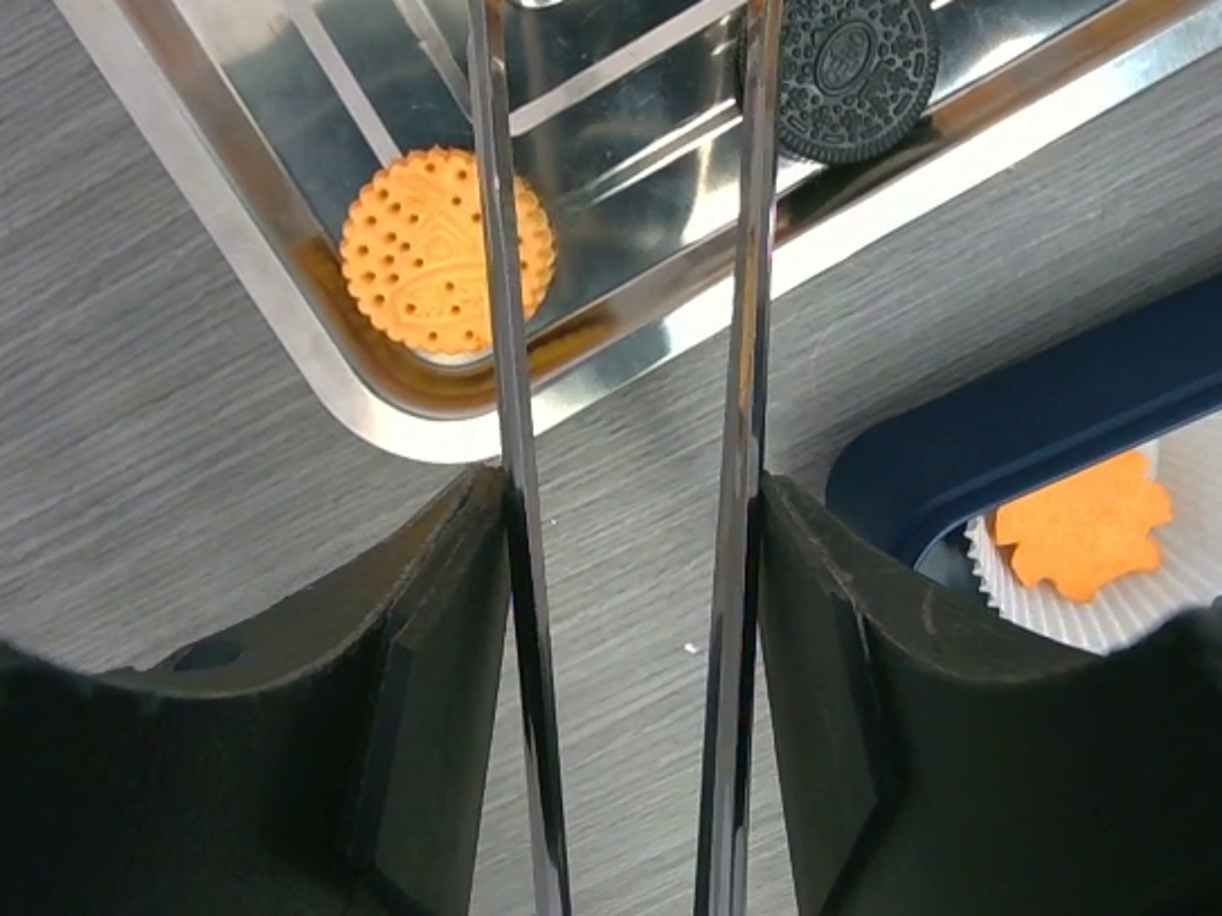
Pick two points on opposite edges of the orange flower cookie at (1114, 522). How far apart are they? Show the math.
True span ≈ 4.2 cm
Opposite edges: (1013, 568), (1170, 498)
Span in the image = sqrt((1170 - 1013)^2 + (568 - 498)^2) = 172 px
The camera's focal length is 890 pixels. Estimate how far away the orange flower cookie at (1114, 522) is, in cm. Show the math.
Distance from the camera = focal length * true span / span in the image = 890 * 4.2 / 172 = 21.7 cm
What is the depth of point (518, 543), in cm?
14.4
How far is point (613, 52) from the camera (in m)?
0.205
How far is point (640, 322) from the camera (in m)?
0.213
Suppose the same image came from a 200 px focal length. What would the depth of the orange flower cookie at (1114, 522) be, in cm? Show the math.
Distance from the camera = focal length * true span / span in the image = 200 * 4.2 / 172 = 4.9 cm
